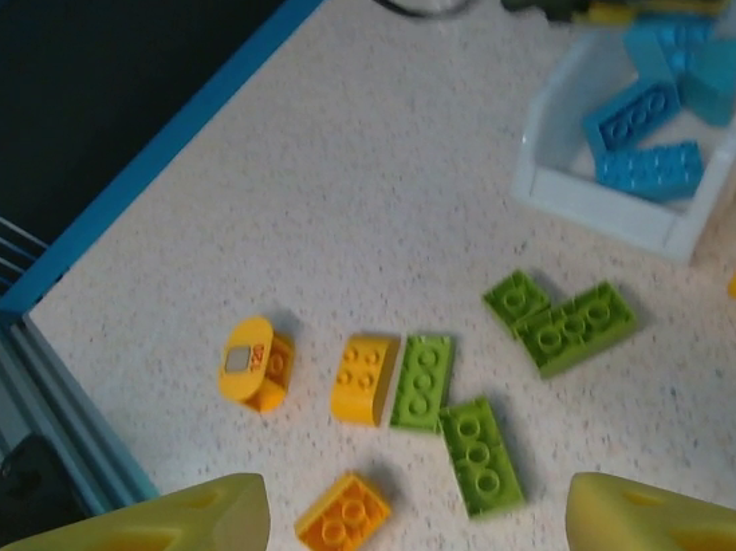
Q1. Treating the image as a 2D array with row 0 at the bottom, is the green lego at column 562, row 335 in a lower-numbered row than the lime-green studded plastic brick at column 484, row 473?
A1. No.

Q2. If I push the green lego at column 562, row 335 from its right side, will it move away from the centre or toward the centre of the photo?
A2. Toward the centre.

